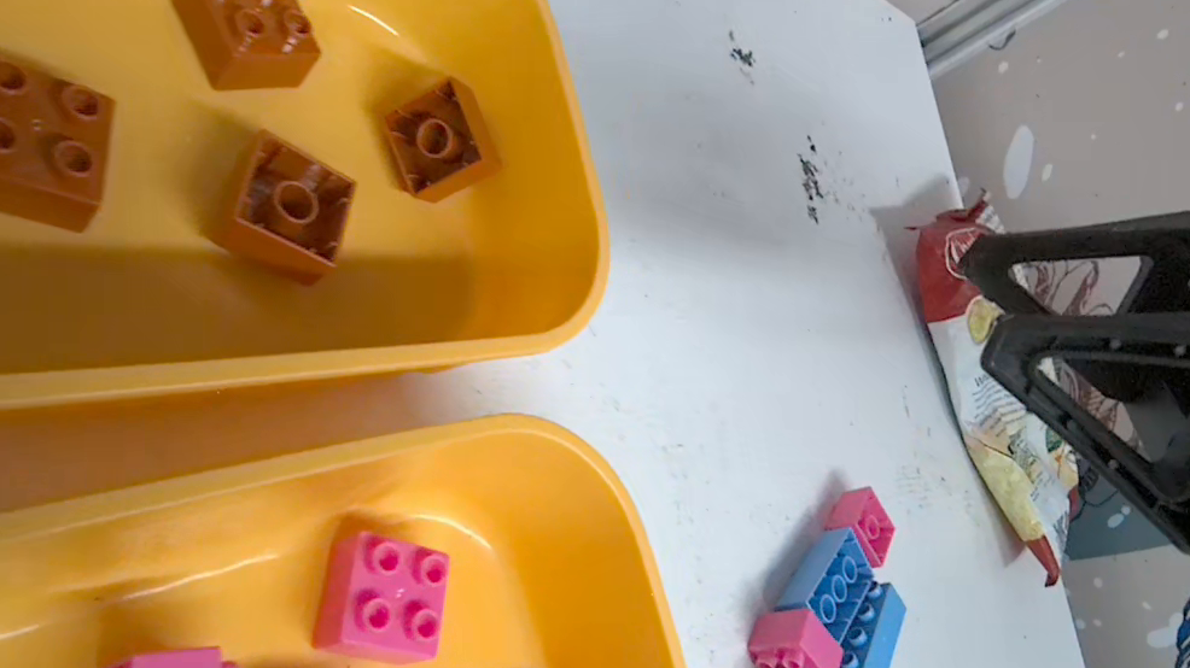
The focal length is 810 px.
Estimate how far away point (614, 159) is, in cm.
41.4
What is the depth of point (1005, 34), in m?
0.81
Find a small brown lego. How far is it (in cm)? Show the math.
Location: (34, 122)
Edges: (13, 213), (49, 74)
Span in pixels = √((49 - 13)² + (213 - 74)²) = 144 px
Actual span ≈ 3.6 cm
Depth = focal length · actual span / span in pixels = 810 · 3.6 / 144 = 20.2 cm
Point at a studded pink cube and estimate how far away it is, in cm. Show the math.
Location: (389, 579)
Edges: (326, 586), (441, 612)
Span in pixels = √((441 - 326)² + (612 - 586)²) = 118 px
Actual span ≈ 3.4 cm
Depth = focal length · actual span / span in pixels = 810 · 3.4 / 118 = 23.3 cm
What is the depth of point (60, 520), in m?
0.16
